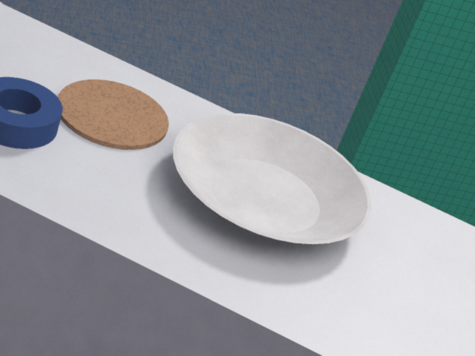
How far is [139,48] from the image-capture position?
3.069 meters

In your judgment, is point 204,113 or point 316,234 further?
point 204,113

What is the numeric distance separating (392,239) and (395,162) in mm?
1348

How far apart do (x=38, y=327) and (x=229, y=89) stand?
92.79 inches

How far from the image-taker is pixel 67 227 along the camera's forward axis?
66.1 centimetres

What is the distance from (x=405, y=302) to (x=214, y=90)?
2.330 meters

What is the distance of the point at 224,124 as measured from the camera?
784mm

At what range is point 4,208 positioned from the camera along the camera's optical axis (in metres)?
0.672

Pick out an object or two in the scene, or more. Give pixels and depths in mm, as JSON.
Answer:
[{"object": "coaster", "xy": [113, 114], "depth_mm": 777}]

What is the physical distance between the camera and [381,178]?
2114 mm

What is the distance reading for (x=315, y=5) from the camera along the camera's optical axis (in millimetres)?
3726

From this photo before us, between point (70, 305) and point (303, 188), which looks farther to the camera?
point (303, 188)

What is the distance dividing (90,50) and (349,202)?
262 mm

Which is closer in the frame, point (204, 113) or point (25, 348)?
point (25, 348)

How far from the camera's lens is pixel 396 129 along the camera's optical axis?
2042 millimetres

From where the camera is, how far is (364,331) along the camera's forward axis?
66.8 cm

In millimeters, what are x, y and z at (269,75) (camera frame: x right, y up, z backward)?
(100, 325, -3184)

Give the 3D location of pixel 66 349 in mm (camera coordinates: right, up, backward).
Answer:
(-121, -122, -714)
